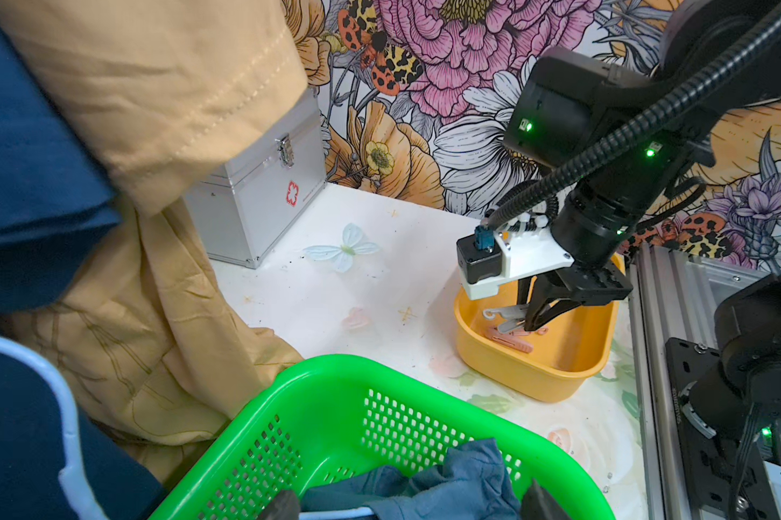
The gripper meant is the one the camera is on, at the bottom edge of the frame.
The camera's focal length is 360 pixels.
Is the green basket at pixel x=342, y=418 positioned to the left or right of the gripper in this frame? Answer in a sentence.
With respect to the fingers, the green basket at pixel x=342, y=418 is located on the left.
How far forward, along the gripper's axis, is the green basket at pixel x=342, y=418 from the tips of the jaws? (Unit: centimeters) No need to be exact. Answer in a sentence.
The gripper's remaining advance to be level with the green basket at pixel x=342, y=418 is 18 centimeters.
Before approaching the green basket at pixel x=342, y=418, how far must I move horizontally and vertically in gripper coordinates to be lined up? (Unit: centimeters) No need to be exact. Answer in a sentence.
The sideways and vertical offset from the gripper's axis to the green basket at pixel x=342, y=418 is 7 centimeters to the left and 14 centimeters down.
